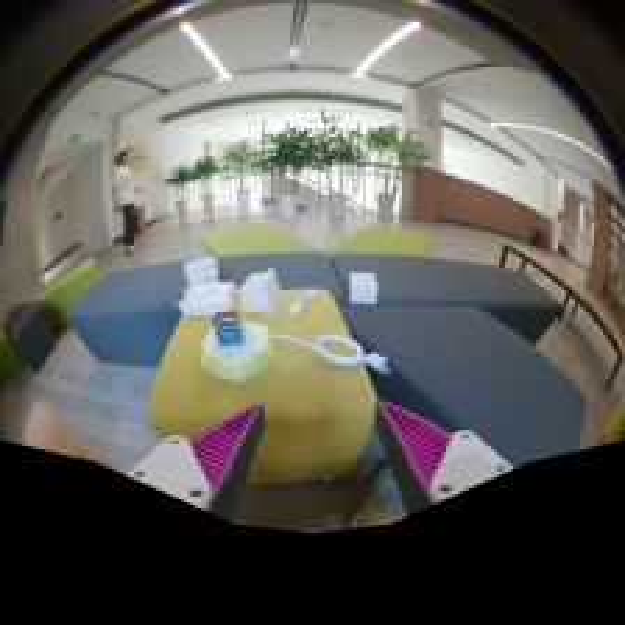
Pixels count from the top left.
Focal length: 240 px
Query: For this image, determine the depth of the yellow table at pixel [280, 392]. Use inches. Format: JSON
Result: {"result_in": 15.4}
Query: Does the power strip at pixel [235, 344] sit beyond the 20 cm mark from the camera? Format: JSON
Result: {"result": true}
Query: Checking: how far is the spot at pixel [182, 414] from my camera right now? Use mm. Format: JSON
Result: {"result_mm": 337}
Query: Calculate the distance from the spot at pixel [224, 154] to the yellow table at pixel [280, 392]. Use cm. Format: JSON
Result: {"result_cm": 636.2}
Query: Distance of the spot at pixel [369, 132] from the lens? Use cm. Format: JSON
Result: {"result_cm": 325.7}
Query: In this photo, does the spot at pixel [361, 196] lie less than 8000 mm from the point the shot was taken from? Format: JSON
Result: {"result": true}
